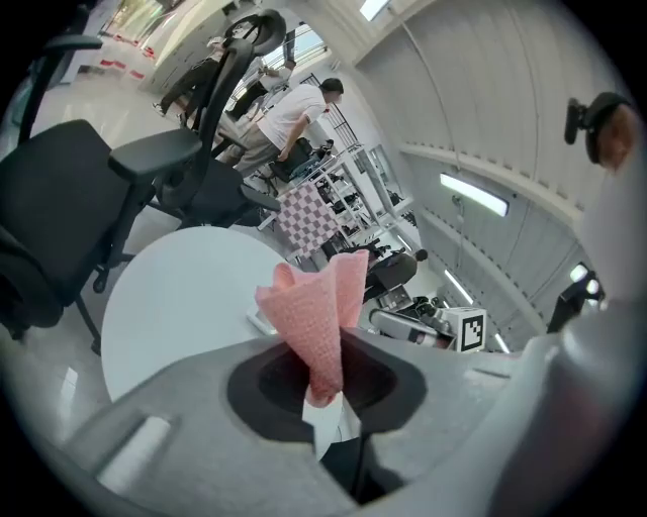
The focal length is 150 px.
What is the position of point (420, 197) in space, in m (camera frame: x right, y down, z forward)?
(2.511, -1.526, 3.452)

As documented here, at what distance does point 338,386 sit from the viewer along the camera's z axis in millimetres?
78

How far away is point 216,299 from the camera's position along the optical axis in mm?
211

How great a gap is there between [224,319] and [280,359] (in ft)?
0.651

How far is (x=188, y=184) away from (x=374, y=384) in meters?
0.709

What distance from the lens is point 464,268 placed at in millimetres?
3135

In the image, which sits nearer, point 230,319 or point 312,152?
point 230,319

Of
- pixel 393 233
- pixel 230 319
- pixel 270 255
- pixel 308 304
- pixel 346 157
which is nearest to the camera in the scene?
pixel 308 304

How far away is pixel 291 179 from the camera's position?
8.660ft

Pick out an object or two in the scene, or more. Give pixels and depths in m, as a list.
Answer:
- cloth (318, 308): 0.068 m

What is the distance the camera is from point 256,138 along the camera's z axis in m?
1.080

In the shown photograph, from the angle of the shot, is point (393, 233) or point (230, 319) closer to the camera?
point (230, 319)

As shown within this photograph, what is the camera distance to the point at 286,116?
988mm

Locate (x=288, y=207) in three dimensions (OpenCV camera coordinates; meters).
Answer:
(-0.364, -0.510, 1.545)

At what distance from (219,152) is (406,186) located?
156.45 inches

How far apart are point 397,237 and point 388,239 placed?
0.288 meters

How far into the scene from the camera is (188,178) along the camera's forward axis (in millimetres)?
409

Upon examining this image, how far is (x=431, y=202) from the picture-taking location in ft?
10.354
